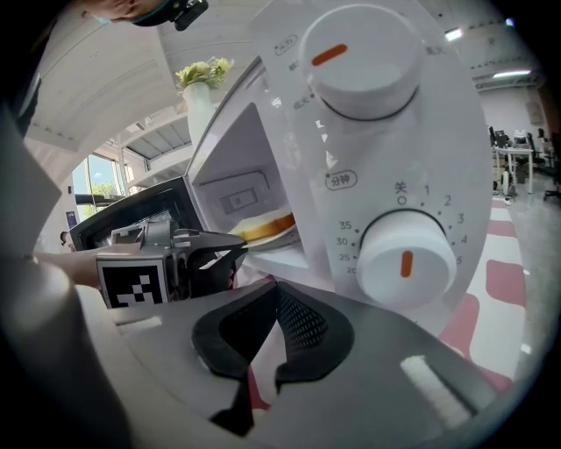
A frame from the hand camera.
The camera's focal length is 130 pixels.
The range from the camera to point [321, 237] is 11 cm.
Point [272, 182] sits 47 cm from the camera.
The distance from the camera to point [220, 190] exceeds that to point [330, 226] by 29 cm.
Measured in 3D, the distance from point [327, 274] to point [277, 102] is 15 cm.
